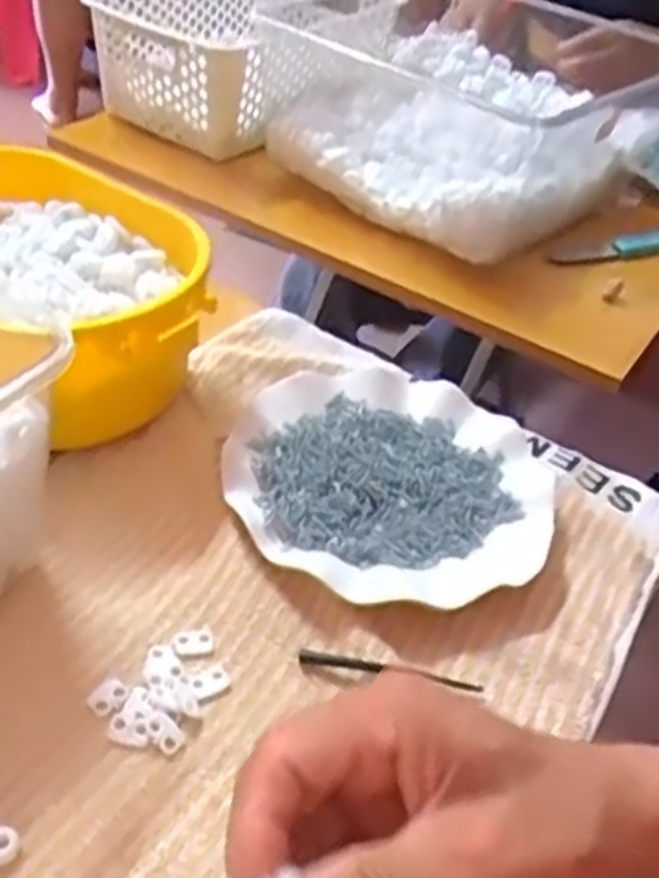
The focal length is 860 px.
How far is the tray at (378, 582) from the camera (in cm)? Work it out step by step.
Endpoints: (221, 487), (554, 487)
Physical size ≈ 19.4 cm
Size in pixels = 554 − 221 = 333 px
Distance from the camera = focal length × physical size ÷ size in pixels = 860 × 19.4 ÷ 333 = 50.1 cm
